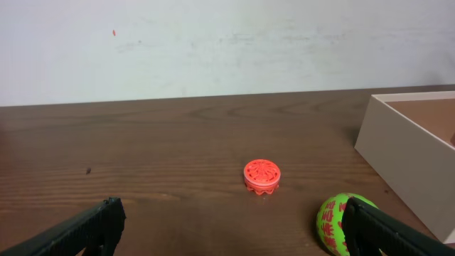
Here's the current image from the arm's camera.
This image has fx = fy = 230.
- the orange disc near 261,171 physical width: 4.9 centimeters
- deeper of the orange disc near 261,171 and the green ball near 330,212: the orange disc
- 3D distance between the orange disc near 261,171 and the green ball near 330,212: 11.8 centimeters
